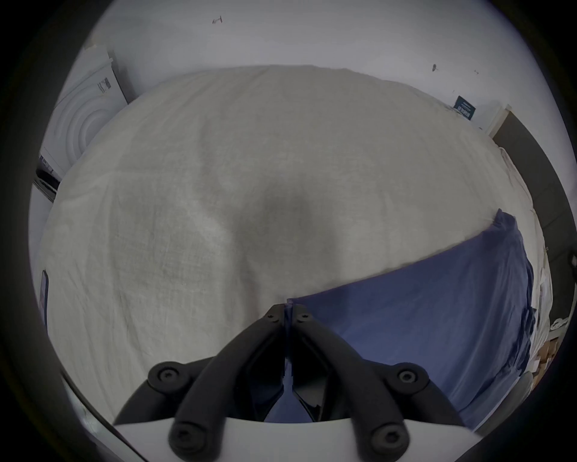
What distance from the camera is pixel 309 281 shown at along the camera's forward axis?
13.1 centimetres

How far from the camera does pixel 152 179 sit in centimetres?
17.1

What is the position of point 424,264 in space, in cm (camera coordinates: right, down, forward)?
(13.7, 3.4, 13.5)

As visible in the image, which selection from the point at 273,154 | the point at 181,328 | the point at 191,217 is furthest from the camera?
the point at 273,154

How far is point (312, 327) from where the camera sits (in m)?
0.08

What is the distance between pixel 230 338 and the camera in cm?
11.1

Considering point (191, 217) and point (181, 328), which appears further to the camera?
point (191, 217)

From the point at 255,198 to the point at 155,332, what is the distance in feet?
0.53

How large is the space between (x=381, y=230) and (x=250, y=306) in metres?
0.14

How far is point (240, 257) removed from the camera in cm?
13.7

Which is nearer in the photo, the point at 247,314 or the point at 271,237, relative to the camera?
the point at 247,314

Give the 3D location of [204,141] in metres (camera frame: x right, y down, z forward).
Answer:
(-0.117, -0.125, 0.198)

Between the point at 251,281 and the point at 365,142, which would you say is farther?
the point at 365,142

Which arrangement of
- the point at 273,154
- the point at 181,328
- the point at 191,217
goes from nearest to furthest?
the point at 181,328 → the point at 191,217 → the point at 273,154

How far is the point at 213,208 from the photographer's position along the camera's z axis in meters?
0.15

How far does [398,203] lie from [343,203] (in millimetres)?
68

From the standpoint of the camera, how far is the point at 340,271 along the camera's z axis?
0.14 meters

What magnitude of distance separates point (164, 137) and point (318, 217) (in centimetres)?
28.8

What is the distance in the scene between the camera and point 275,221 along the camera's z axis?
15.1cm

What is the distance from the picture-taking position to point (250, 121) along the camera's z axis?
21.8cm

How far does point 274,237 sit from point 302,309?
6.7 cm

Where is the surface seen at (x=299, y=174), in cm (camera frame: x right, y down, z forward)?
(1.1, -6.0, 17.3)
